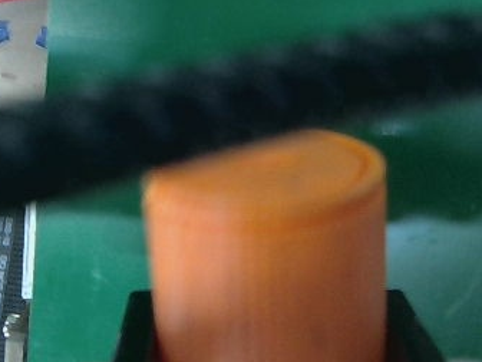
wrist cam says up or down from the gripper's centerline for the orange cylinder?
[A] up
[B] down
[A] up
